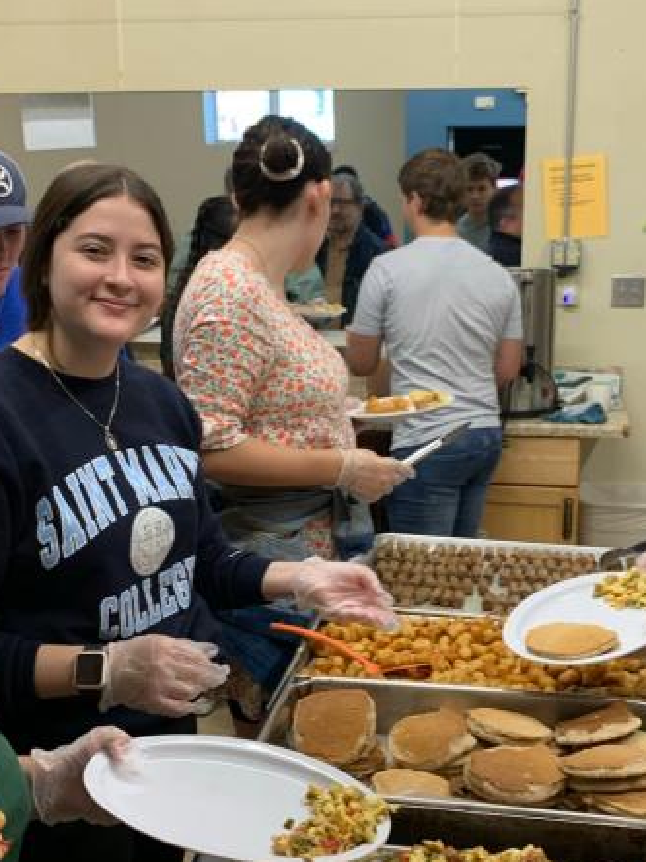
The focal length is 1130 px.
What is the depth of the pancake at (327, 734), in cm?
153.6
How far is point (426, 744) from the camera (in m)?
1.501
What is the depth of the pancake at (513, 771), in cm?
139.2
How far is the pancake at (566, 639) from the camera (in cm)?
166.2
